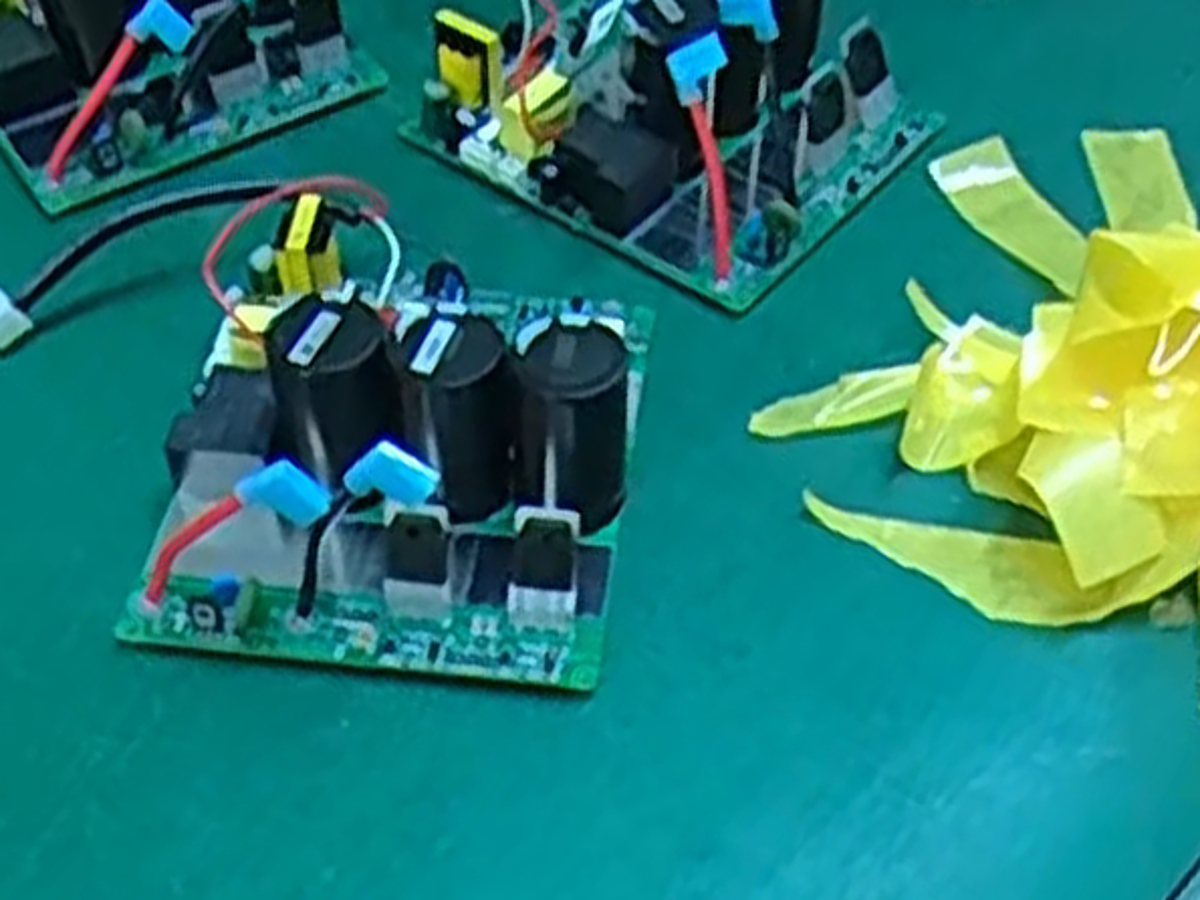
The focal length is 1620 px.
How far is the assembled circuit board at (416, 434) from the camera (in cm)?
42.3
